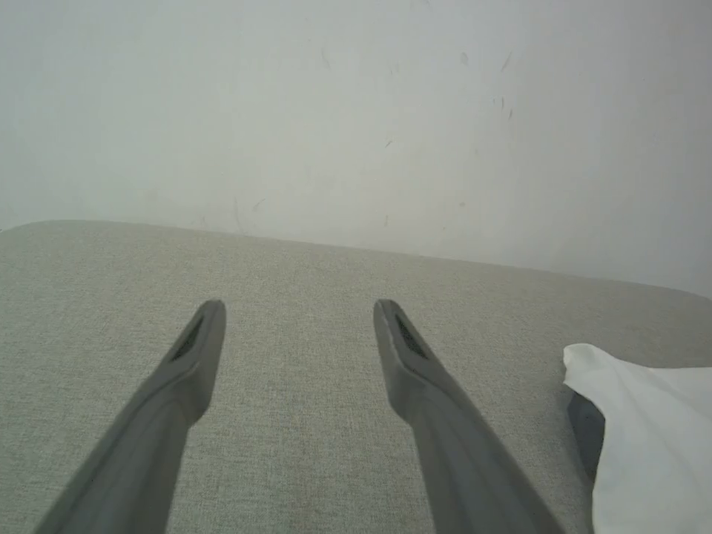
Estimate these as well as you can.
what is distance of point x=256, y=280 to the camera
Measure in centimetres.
about 36.8 cm
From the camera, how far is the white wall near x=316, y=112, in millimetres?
about 561 mm
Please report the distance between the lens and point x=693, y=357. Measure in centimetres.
about 39.4 cm
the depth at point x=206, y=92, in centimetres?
about 52.3 cm
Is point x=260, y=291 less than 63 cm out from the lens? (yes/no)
yes
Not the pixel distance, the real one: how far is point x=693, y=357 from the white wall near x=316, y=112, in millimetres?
about 547 mm
